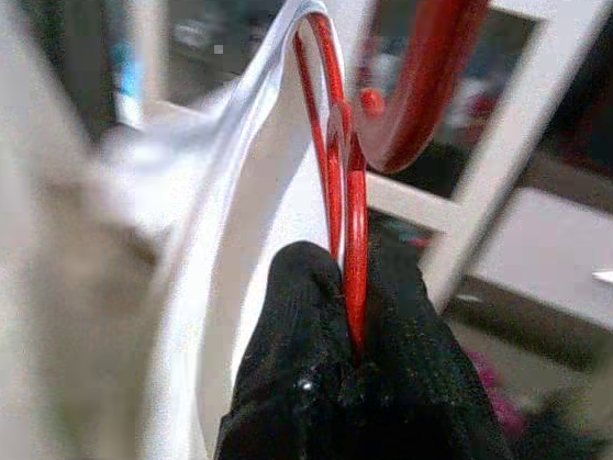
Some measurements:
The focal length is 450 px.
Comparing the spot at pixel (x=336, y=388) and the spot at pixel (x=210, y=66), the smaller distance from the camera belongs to the spot at pixel (x=336, y=388).
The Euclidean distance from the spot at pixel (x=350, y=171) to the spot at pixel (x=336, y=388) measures 38 millimeters.
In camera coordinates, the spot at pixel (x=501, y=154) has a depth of 715 millimeters.
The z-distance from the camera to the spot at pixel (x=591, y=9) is 552 millimeters.
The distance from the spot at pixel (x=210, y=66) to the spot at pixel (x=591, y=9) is 642 millimeters.
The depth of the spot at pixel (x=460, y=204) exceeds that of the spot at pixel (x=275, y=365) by 719 millimeters.
